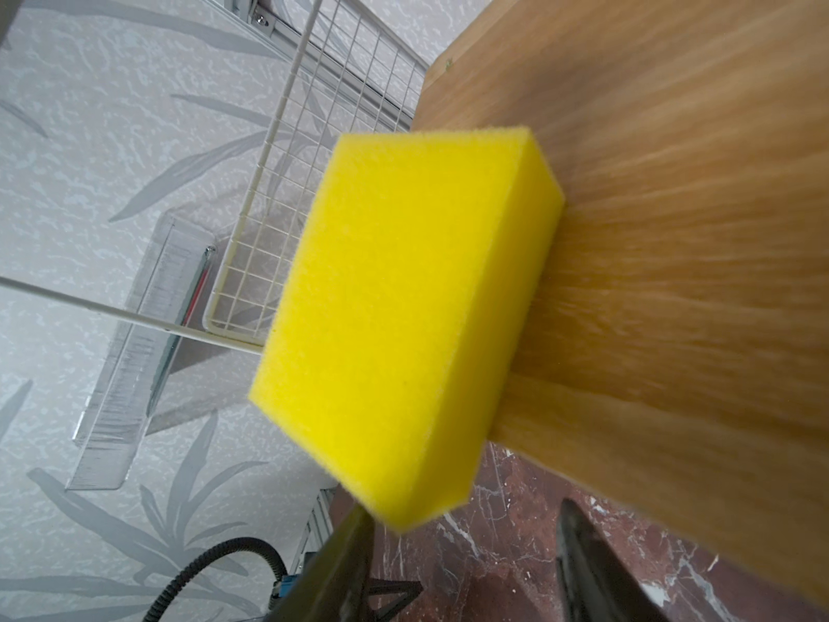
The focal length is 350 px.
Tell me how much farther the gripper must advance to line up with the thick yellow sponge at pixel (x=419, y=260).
Roughly 0.9 in ahead of the tips.
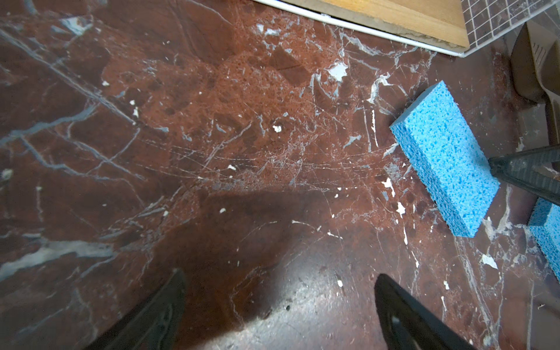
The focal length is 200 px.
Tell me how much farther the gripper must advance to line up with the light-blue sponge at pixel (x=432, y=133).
Roughly 4.4 in ahead of the tips.
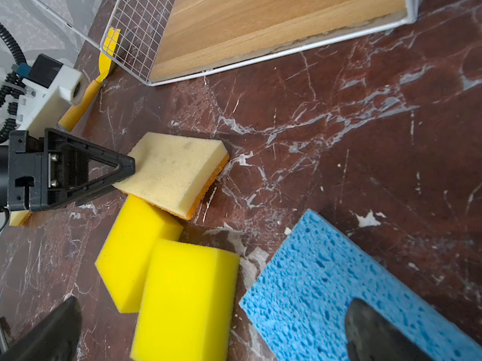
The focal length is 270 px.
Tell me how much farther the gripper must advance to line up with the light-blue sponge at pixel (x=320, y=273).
Roughly 1.8 in ahead of the tips.
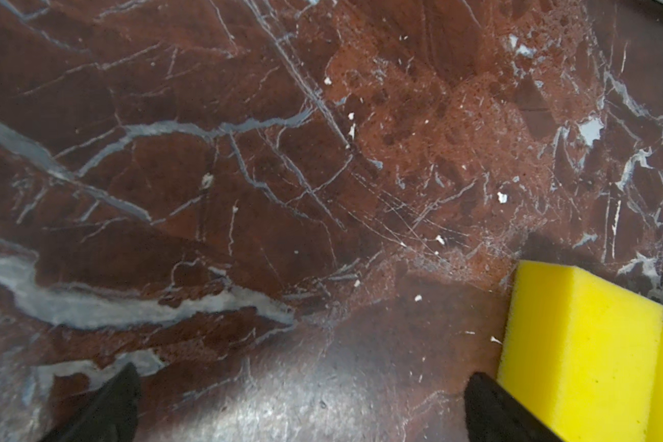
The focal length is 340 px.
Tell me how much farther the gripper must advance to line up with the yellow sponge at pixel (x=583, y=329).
Roughly 1.7 in ahead of the tips.
